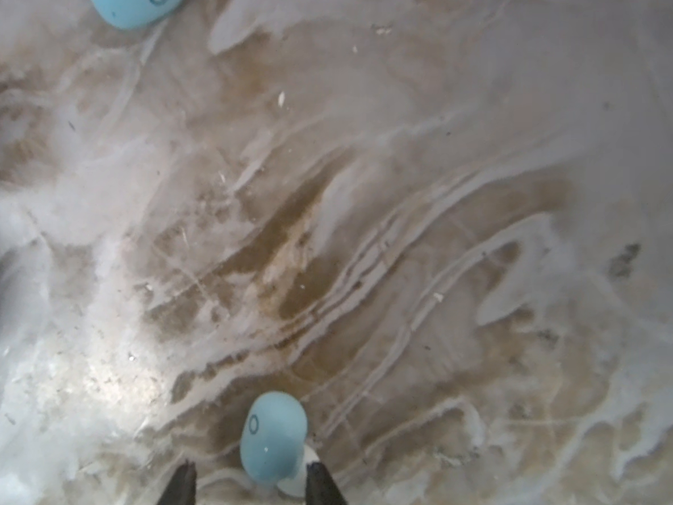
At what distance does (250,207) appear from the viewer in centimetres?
9.6

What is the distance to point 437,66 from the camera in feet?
0.332

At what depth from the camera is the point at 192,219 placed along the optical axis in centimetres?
9.3

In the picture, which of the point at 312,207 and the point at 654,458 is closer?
the point at 312,207

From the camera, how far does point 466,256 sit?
10.9 centimetres

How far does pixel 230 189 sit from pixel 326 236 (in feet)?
0.089

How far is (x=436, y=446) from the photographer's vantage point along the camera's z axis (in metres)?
0.113

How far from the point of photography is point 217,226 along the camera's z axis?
9.4cm

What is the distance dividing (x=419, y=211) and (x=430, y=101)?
0.082 ft

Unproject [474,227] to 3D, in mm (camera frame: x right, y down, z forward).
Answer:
(33, -6, 108)

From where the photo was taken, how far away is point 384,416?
0.359 feet

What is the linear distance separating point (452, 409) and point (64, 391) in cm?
10.7

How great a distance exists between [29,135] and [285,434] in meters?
0.096

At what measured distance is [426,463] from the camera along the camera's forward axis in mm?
113

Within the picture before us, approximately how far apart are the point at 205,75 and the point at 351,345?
0.244ft

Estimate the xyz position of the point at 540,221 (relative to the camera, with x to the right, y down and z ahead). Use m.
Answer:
(0.050, -0.007, 0.111)

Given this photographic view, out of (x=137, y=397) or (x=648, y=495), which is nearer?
(x=137, y=397)

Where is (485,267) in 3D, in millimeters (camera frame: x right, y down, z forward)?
(37, 4, 110)

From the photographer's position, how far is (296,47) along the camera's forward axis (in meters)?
0.094

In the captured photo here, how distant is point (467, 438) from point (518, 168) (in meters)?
0.068
